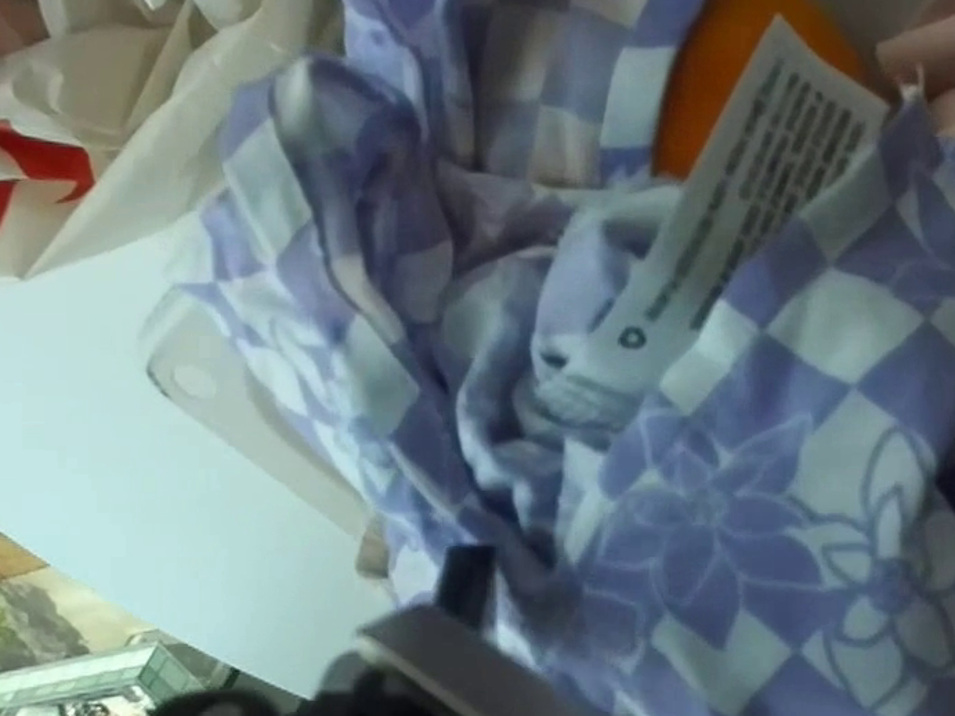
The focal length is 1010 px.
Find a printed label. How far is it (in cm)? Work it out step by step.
Pixel: (729, 201)
Opposite edges: (602, 426), (831, 67)
Size in pixels = √((831 - 602)² + (426 - 67)²) = 426 px
True size ≈ 5.7 cm
Distance = focal length × true size / size in pixels = 1010 × 5.7 / 426 = 13.5 cm
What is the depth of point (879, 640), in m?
0.123
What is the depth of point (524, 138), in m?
0.158
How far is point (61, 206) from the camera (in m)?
0.371
